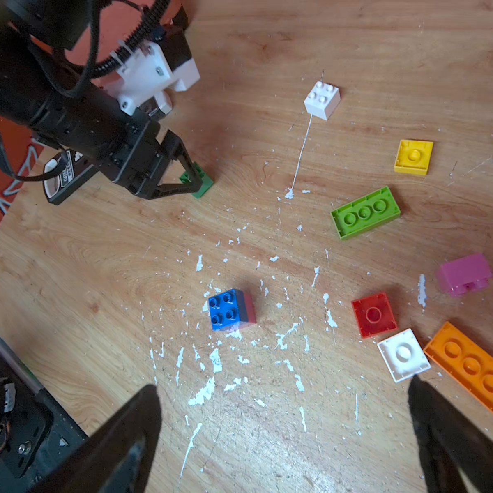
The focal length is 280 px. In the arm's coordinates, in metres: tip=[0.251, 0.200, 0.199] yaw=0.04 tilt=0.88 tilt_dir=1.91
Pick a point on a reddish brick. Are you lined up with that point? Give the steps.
Reddish brick: pixel (250, 308)
Going straight down, the gripper lands at: (354, 370)
Error right in the image ≈ -0.103 m
Error up in the image ≈ 0.055 m
Image right, in the arm's axes = (cos(yaw), sin(yaw)) = (cos(0.04), sin(0.04)) = (0.999, 0.040)
Image up, in the arm's axes = (-sin(yaw), cos(yaw)) = (-0.040, 0.999)
Move = error right × image right + error up × image up = -0.103 × (0.999, 0.040) + 0.055 × (-0.040, 0.999) = (-0.105, 0.051) m
New position = tip + move = (0.251, 0.200) + (-0.105, 0.051) = (0.146, 0.251) m
Distance to move = √((-0.105)² + 0.051²) = 0.117 m
Lined up (within 0.02 m)? 0.117 ≥ 0.02, so no
